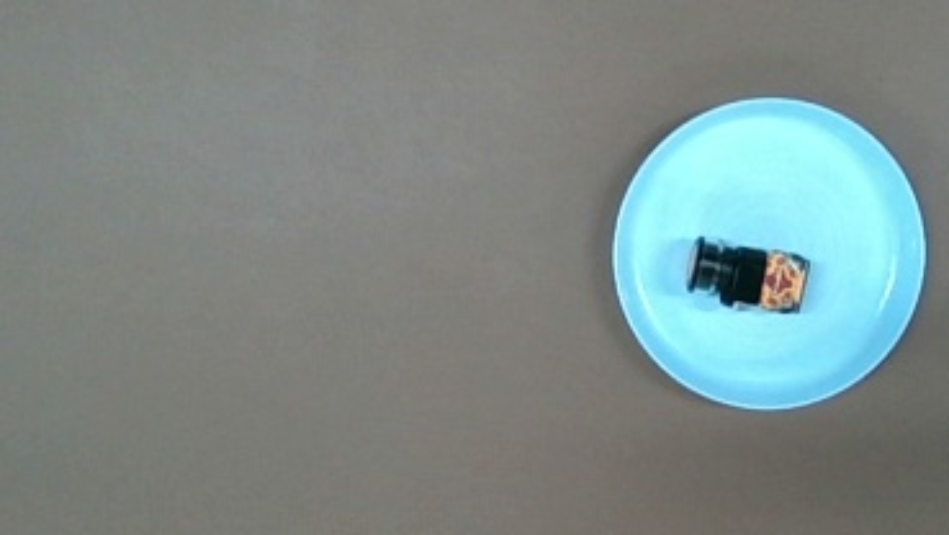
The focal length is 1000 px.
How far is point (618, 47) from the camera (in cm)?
60.3
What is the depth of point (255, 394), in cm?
61.6
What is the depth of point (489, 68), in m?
0.60
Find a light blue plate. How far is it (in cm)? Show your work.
Pixel: (775, 176)
Endpoints: (613, 253), (924, 253)
Apparent size = 924 - 613 = 311 px
Real size: about 18.7 cm
Depth = focal length * real size / apparent size = 1000 * 18.7 / 311 = 60.1 cm
